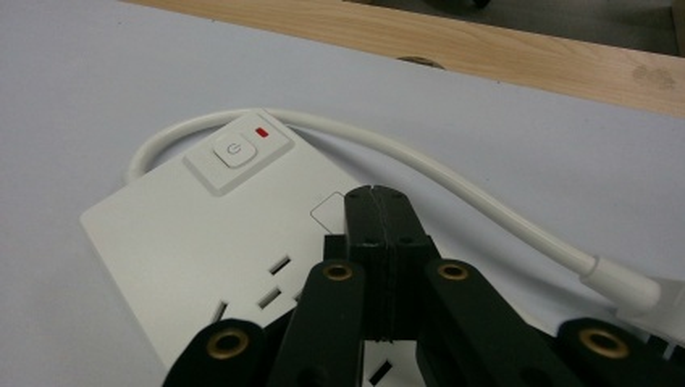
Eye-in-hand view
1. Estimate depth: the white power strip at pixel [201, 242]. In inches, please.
Roughly 4.7 in.
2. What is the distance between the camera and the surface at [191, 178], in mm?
About 137 mm from the camera.
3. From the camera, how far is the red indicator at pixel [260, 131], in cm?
The red indicator at pixel [260, 131] sits about 14.8 cm away.
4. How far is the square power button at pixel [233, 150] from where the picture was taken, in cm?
Its depth is about 14.1 cm.
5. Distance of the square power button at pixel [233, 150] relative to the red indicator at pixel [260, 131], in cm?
Roughly 1.5 cm in a straight line.
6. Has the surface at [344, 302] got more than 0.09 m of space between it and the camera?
No.
